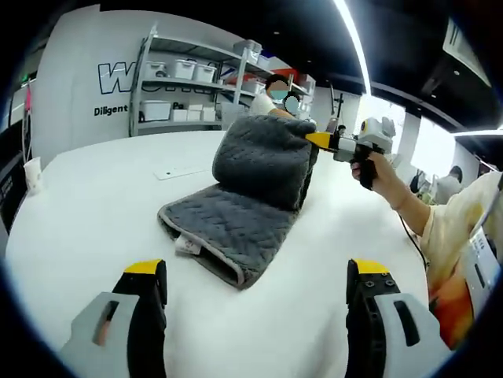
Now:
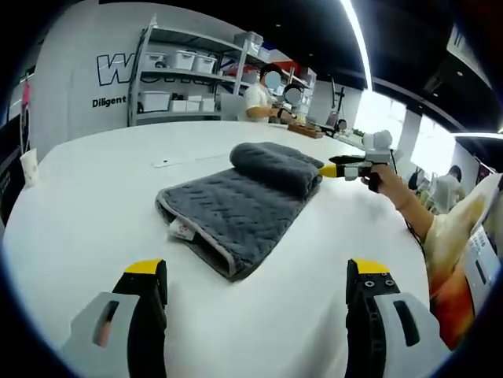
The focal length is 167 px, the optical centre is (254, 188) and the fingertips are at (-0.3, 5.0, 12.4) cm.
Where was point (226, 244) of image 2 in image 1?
[232, 256]
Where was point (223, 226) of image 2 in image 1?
[226, 238]
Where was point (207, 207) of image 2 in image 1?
[208, 221]
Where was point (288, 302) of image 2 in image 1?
[291, 308]
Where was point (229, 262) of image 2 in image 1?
[237, 272]
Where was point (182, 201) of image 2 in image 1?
[184, 216]
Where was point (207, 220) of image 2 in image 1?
[210, 234]
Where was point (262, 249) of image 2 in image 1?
[265, 257]
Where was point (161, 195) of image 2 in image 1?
[163, 212]
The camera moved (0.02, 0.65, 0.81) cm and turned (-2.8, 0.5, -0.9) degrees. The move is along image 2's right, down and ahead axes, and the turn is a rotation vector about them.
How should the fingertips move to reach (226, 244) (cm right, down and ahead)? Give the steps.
In image 1: (232, 256)
Lens distortion: small
With the camera's turn undone = (232, 256) rotated by (2.8, -0.5, 0.9) degrees = (230, 246)
Disparity in x = 230 - 226 = 4 px, too small to triangulate
Estimated depth ~ 16.3 cm
Right of the camera ~ -2.9 cm
Down from the camera ~ 5.7 cm
From the fingertips = (right, down, depth) - fingertips = (-2.9, 5.7, 16.3) - (-0.3, 5.0, 12.4) = (-2.6, 0.7, 3.9) cm
Between the fingers? no
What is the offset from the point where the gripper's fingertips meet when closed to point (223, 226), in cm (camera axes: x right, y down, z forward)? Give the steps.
In image 1: (226, 238)
Lens distortion: small
With the camera's turn undone = (226, 238) rotated by (2.8, -0.5, 0.9) degrees = (224, 229)
Disparity in y = 229 - 226 = 3 px, too small to triangulate
Estimated depth ~ 19.4 cm
Right of the camera = (x - centre x) * depth / focal length = (223 - 254) * 19.4 / 167 = -3.6 cm
Down from the camera = (y - centre y) * depth / focal length = (226 - 188) * 19.4 / 167 = 4.4 cm
From the fingertips = (right, down, depth) - fingertips = (-3.6, 4.4, 19.4) - (-0.3, 5.0, 12.4) = (-3.3, -0.6, 7.0) cm
Between the fingers? no
